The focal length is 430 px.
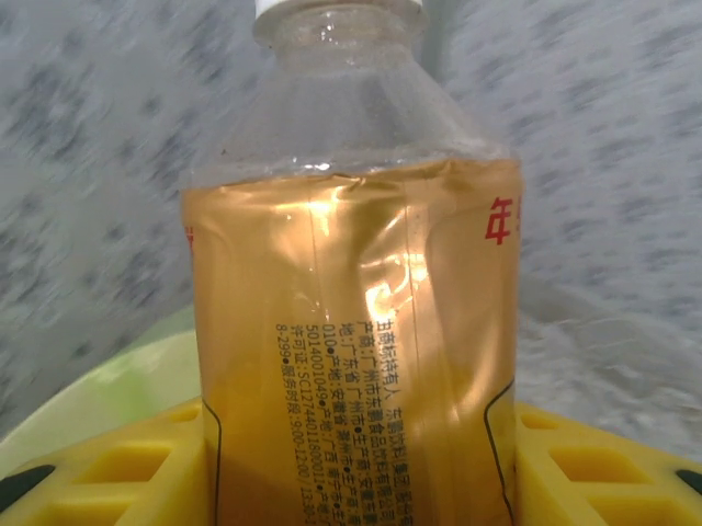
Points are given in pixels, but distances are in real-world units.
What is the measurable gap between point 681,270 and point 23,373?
734 mm

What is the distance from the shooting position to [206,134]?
31.7 centimetres

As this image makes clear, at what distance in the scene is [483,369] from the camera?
0.07 metres

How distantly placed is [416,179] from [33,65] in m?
0.24

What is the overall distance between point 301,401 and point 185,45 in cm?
28.3

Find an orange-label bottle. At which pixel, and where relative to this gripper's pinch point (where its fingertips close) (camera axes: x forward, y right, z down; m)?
(351, 329), offset (-0.031, -0.002, -0.026)

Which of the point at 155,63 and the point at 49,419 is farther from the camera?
the point at 155,63

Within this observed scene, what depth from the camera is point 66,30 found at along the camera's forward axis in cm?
21.3

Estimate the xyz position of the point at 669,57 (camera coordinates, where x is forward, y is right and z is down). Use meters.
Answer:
(0.454, 0.334, -0.220)

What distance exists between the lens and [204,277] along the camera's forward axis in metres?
0.07

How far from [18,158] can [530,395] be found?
0.58m

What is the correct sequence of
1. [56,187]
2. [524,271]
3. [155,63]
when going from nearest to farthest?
[56,187] → [155,63] → [524,271]

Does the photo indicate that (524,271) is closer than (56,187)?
No

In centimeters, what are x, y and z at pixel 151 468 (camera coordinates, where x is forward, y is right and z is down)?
(6.8, -3.3, 3.3)

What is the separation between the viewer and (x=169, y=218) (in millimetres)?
317

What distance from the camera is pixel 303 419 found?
64 millimetres

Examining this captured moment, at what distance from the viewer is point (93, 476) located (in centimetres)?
6.1

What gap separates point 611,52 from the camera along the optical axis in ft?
1.57
